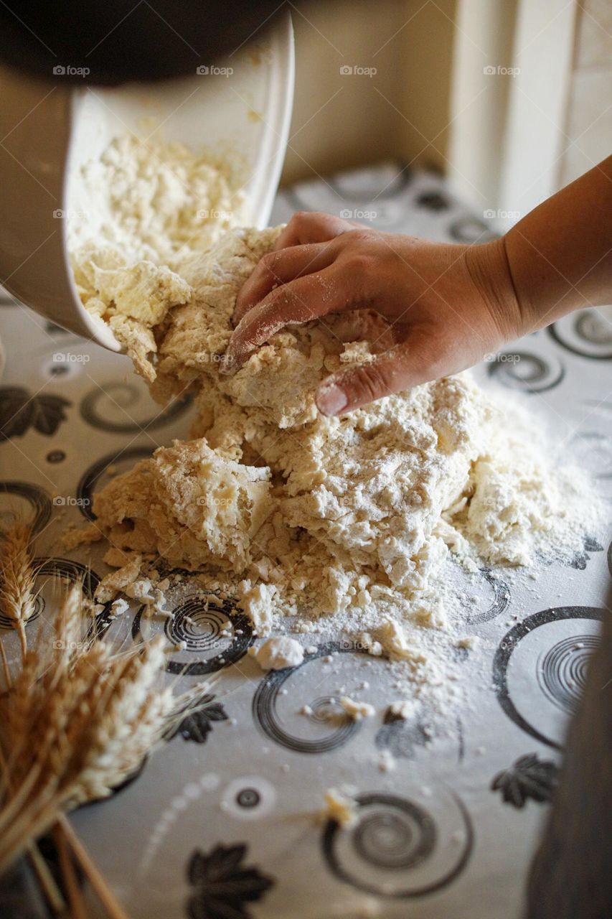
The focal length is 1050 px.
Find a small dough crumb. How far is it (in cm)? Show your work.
Location: (278, 653)
Opposite edges: (250, 655), (303, 652)
Size in pixels = sqrt((303 - 250)**2 + (655 - 652)**2) = 53 px
Actual size ~ 3.0 cm
Distance from the camera = focal length * actual size / size in pixels = 1050 * 3.0 / 53 = 59.4 cm
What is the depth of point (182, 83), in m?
0.768
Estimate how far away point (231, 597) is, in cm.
63.0
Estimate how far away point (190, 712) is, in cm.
56.4
